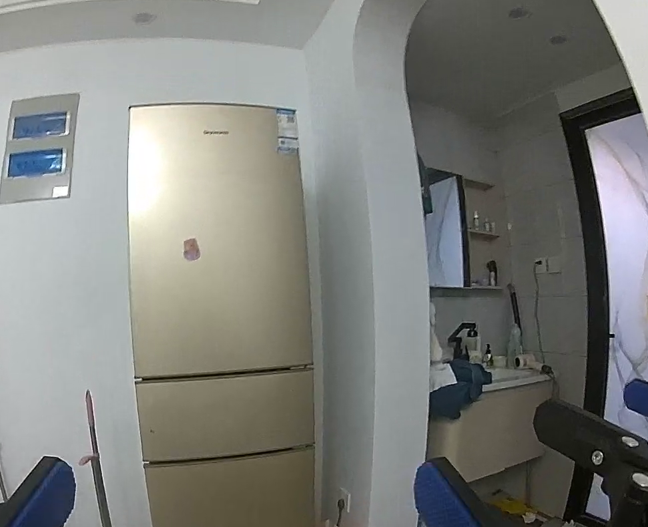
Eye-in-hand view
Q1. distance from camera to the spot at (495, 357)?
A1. About 2.09 m.

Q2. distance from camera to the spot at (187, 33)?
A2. About 1.69 m.

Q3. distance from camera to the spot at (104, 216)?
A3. About 1.47 m.

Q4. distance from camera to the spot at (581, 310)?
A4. About 1.81 m.

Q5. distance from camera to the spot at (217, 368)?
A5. About 1.09 m.

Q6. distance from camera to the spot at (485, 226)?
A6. About 2.19 m.

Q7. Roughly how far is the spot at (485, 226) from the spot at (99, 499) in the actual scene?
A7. About 2.23 m.

